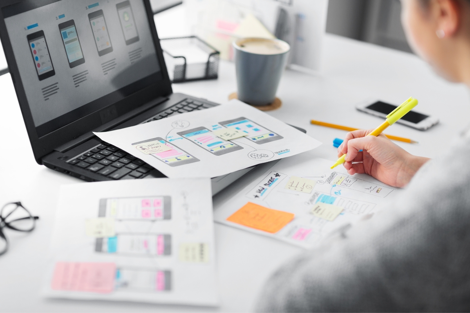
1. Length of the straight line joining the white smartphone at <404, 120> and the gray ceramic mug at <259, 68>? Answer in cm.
Looks like 23.8 cm.
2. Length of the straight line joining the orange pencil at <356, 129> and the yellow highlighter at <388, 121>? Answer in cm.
Looks like 12.0 cm.
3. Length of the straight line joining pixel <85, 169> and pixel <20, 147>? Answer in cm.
Looks like 13.4 cm.
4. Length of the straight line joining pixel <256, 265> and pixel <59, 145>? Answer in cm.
Looks like 31.9 cm.
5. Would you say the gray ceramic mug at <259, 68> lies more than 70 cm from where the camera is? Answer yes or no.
yes
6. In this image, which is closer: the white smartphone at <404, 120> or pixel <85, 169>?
Pretty sure it's pixel <85, 169>.
